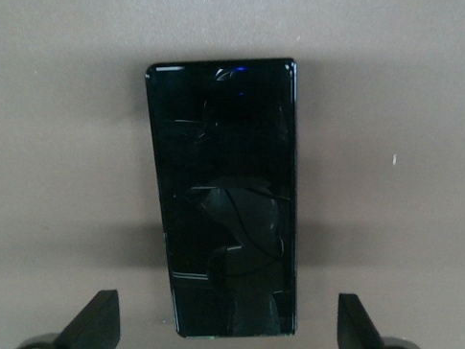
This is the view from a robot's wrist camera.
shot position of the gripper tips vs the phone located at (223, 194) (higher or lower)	lower
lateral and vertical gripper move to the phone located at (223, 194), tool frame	left: 5 mm; up: 43 mm
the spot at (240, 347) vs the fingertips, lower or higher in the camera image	lower
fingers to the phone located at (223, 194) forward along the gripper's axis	27 mm
